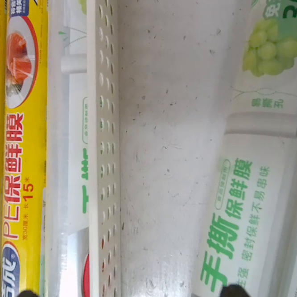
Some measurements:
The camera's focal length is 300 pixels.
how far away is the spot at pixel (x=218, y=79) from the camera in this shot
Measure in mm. About 246 millimeters
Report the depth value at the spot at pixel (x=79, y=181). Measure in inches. About 8.4 inches
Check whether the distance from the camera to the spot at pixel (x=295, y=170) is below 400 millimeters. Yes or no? Yes
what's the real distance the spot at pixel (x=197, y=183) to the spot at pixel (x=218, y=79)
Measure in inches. About 3.1 inches
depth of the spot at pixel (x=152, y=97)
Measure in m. About 0.253 meters
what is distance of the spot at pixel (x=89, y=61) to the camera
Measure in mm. About 177 millimeters
